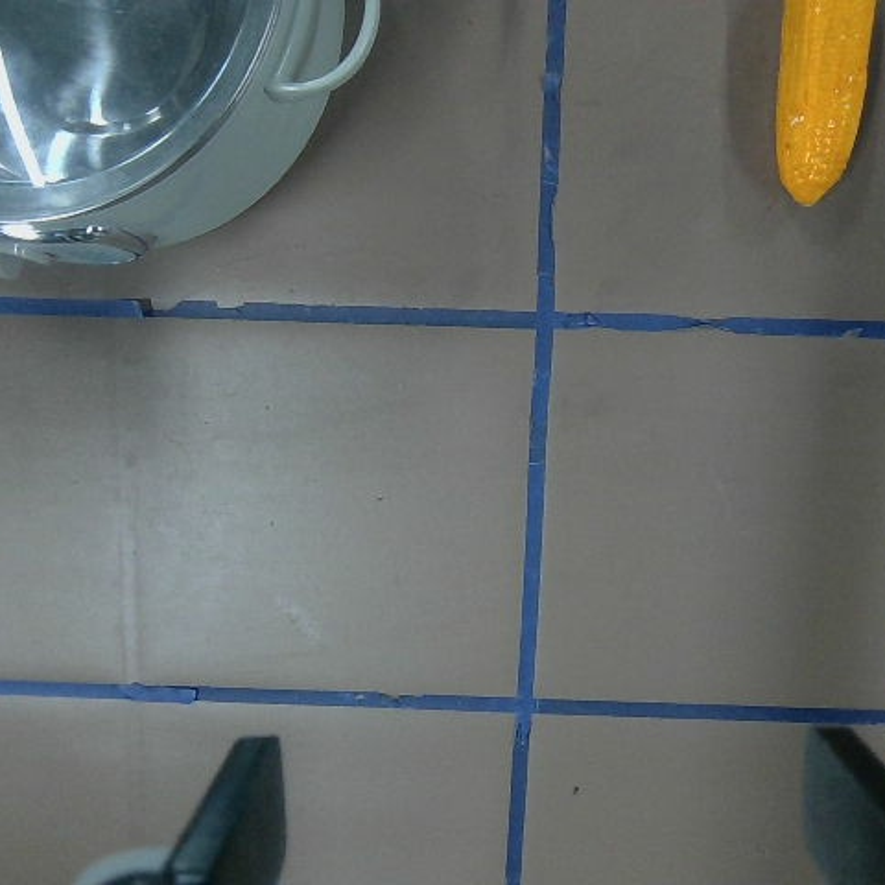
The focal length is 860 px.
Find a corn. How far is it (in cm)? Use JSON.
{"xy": [825, 32], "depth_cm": 42.9}
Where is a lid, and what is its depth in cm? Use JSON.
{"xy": [30, 109], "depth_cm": 40.8}
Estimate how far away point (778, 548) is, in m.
0.514
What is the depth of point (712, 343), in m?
0.493
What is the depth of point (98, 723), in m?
0.541
